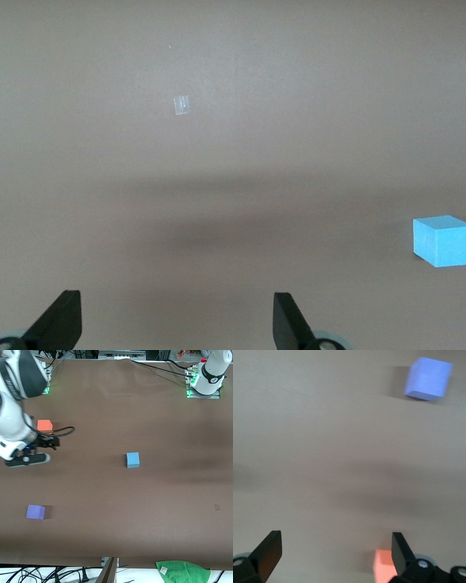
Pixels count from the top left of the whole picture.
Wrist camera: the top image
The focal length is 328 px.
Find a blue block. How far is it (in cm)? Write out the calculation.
Pixel: (441, 240)
Opposite edges: (439, 216), (439, 267)
Size in pixels = 267 - 216 = 51 px
Real size ~ 8.2 cm
Distance from the camera = focal length * real size / size in pixels = 328 * 8.2 / 51 = 52.7 cm
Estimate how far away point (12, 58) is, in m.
0.532
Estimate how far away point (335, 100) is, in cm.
51.8
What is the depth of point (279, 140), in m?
0.534
